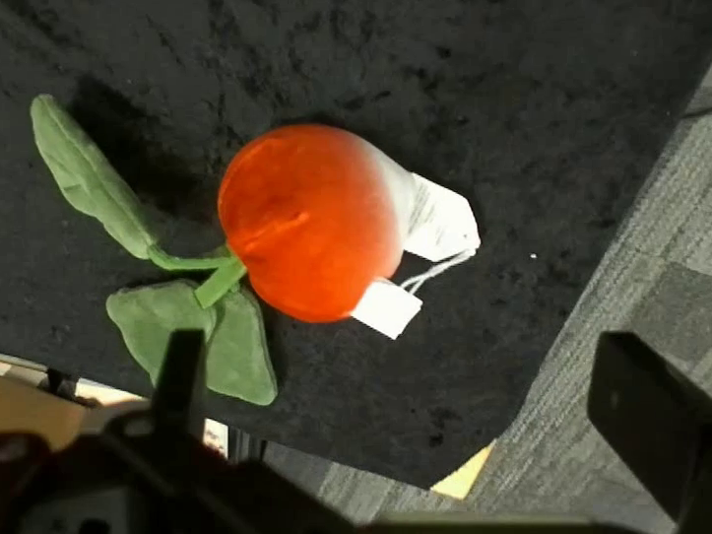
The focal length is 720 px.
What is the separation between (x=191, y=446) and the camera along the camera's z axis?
0.11m

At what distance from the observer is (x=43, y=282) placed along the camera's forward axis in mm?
383

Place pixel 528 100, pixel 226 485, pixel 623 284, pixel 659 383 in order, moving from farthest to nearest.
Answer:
pixel 623 284, pixel 528 100, pixel 659 383, pixel 226 485

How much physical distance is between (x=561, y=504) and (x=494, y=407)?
1.42 metres

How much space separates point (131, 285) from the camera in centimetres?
37.6

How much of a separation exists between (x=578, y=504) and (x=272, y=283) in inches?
62.14

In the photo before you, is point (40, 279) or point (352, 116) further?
point (40, 279)

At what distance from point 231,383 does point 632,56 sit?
0.767ft

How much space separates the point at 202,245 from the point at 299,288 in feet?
0.34

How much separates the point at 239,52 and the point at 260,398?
175 millimetres

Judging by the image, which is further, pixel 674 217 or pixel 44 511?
pixel 674 217

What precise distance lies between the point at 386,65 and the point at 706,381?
1.29 meters

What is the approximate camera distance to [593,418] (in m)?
0.17

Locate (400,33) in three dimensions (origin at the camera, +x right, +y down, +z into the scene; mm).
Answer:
(17, -95, 297)

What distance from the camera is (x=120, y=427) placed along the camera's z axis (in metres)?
0.11

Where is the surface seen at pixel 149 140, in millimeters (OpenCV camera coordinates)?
(-98, -60, 333)

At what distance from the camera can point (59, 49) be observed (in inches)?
12.34

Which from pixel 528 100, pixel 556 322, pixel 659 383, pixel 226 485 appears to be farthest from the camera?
pixel 556 322

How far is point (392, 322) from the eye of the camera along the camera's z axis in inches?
11.66

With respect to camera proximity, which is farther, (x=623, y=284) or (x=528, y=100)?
(x=623, y=284)

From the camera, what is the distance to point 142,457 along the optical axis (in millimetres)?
105

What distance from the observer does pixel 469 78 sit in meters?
0.30

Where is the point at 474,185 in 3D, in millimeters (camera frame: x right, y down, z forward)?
(51, -36, 328)
